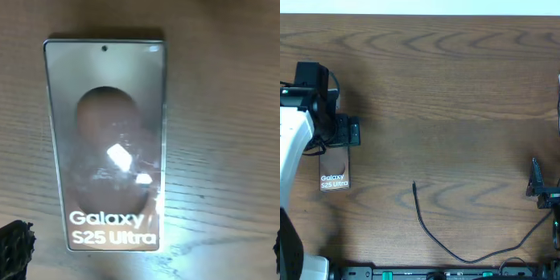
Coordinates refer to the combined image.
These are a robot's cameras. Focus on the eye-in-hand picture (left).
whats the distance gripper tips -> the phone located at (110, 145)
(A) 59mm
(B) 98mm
B

